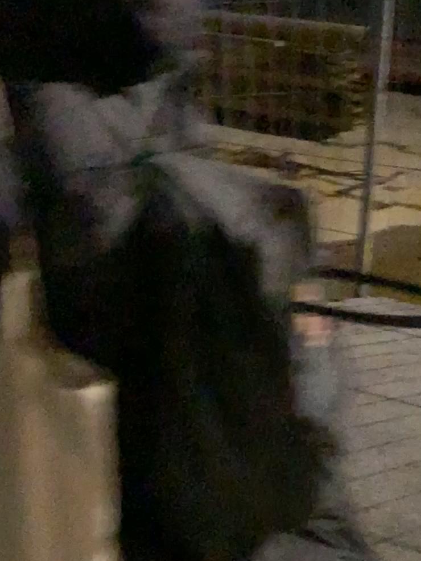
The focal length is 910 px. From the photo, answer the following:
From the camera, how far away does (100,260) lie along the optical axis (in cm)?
76

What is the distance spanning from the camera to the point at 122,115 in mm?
772

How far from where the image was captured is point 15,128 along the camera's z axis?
709 mm

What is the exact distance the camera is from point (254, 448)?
33.3 inches

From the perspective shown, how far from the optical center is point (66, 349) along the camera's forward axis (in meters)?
0.74

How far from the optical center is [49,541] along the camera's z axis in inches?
28.1

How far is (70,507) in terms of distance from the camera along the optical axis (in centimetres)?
72

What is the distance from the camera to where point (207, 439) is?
83 centimetres
